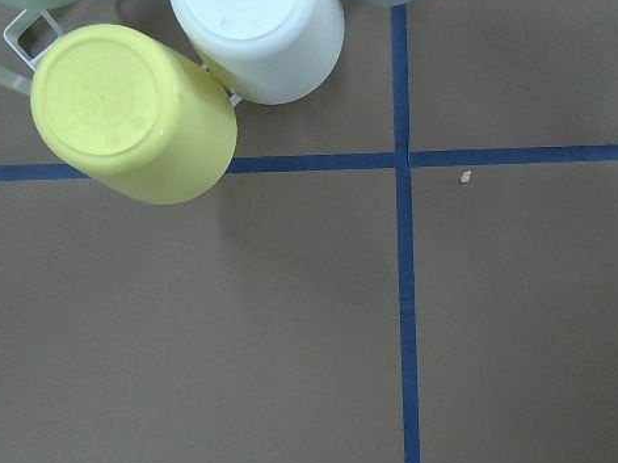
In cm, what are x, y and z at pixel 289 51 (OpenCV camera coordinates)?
(-0.8, -7.2, 24.6)

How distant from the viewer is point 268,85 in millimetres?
278

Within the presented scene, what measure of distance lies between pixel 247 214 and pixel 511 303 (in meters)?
0.175

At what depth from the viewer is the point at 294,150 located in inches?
15.26

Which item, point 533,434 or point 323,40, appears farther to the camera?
point 533,434

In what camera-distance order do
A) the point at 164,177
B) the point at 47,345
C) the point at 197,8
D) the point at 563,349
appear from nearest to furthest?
the point at 197,8, the point at 164,177, the point at 563,349, the point at 47,345

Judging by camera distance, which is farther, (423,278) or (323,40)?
(423,278)

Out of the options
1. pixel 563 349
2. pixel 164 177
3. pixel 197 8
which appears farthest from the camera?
pixel 563 349

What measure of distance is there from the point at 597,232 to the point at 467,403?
0.134 m

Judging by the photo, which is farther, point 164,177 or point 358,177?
point 358,177

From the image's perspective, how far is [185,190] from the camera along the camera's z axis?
29.4cm

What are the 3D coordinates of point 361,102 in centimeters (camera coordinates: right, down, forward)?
(3.3, -8.1, 38.5)

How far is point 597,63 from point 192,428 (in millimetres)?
343

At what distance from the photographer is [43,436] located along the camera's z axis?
15.66 inches

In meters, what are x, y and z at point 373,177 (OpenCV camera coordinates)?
(0.041, -0.034, 0.384)

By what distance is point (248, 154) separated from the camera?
39.0cm

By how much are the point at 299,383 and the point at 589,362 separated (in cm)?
18.3

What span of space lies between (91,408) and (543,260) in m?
0.302

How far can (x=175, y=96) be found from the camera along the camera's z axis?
237 millimetres

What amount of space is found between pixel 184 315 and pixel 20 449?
0.450 feet

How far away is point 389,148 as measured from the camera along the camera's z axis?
15.08 inches

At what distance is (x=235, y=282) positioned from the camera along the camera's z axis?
0.390 meters

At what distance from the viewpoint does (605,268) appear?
372mm
